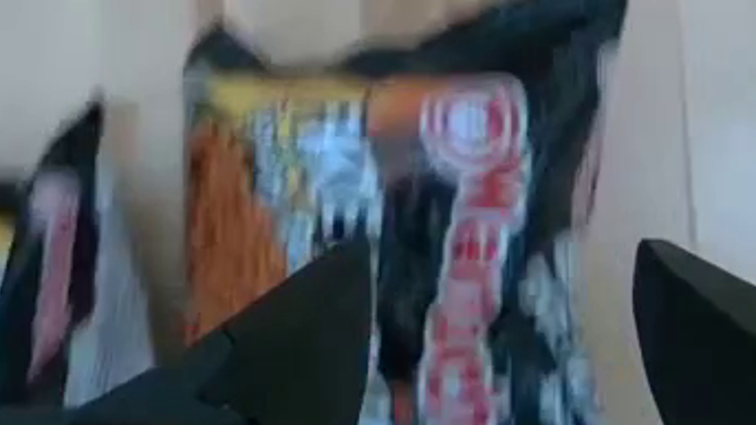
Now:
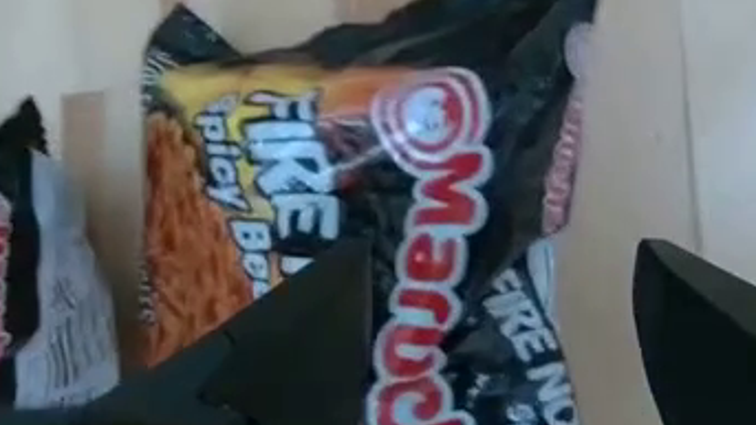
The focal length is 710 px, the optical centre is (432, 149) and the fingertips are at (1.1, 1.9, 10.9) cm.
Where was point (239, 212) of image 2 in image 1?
[285, 209]
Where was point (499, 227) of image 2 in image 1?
[534, 225]
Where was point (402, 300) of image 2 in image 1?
[446, 292]
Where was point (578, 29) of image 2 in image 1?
[605, 54]
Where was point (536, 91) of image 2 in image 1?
[566, 106]
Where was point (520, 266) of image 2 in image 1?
[550, 262]
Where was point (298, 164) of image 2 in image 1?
[347, 165]
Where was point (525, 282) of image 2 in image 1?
[554, 277]
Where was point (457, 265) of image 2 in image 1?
[497, 258]
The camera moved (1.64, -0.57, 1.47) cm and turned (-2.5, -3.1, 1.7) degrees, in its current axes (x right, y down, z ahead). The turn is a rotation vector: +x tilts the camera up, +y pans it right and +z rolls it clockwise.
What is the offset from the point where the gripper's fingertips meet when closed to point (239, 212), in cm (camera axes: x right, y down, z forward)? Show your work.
Match in image 1: (285, 209)
Lens distortion: small
Without the rotation = (285, 209) rotated by (2.5, 3.1, -1.7) degrees = (326, 181)
Parallax in x = 326 - 239 = 87 px
Pixels from centre = 326 - 432 = -106 px
Depth = (focal length * move right - pixels from centre * move ahead) / parallax = (710 * 1.64 - (-106) * 1.47) / 87 = (1164.4 - (-155.82)) / 87 = 1320.22 / 87 = 15.2 cm
Right of the camera = (x - centre x) * depth / focal length = (239 - 432) * 15.2 / 710 = -4.1 cm
Down from the camera = (y - centre y) * depth / focal length = (212 - 149) * 15.2 / 710 = 1.3 cm
From the fingertips = (right, down, depth) - fingertips = (-4.1, 1.3, 15.2) - (1.1, 1.9, 10.9) = (-5.2, -0.6, 4.3) cm
Between the fingers? no
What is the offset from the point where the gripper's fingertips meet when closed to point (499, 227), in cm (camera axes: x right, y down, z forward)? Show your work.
Match in image 1: (534, 225)
Lens distortion: small
Without the rotation = (534, 225) rotated by (2.5, 3.1, -1.7) degrees = (575, 191)
Parallax in x = 575 - 499 = 76 px
Pixels from centre = 575 - 432 = 143 px
Depth = (focal length * move right - pixels from centre * move ahead) / parallax = (710 * 1.64 - 143 * 1.47) / 76 = (1164.4 - 210.21) / 76 = 954.19 / 76 = 12.6 cm
Right of the camera = (x - centre x) * depth / focal length = (499 - 432) * 12.6 / 710 = 1.2 cm
Down from the camera = (y - centre y) * depth / focal length = (227 - 149) * 12.6 / 710 = 1.4 cm
From the fingertips = (right, down, depth) - fingertips = (1.2, 1.4, 12.6) - (1.1, 1.9, 10.9) = (0.1, -0.5, 1.7) cm
Between the fingers? no
